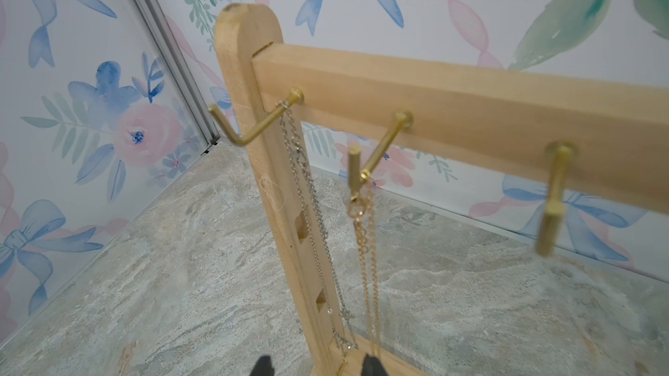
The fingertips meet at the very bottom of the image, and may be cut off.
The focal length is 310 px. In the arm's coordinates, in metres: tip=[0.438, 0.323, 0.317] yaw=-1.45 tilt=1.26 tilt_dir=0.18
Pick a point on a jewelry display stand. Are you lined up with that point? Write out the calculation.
Jewelry display stand: at (643, 146)
Spot straight below the gripper: below the image
Error right in the image ≈ 0.076 m
Error up in the image ≈ 0.022 m
Image right, in the arm's axes = (cos(yaw), sin(yaw)) = (cos(-1.45), sin(-1.45)) = (0.121, -0.993)
Image up, in the arm's axes = (-sin(yaw), cos(yaw)) = (0.993, 0.121)
Move = error right × image right + error up × image up = 0.076 × (0.121, -0.993) + 0.022 × (0.993, 0.121) = (0.031, -0.073) m
Target = tip + move = (0.438, 0.323) + (0.031, -0.073) = (0.469, 0.250) m
Length of the move = √(0.031² + (-0.073)²) = 0.079 m
Lined up (within 0.02 m)? 0.079 ≥ 0.02, so no
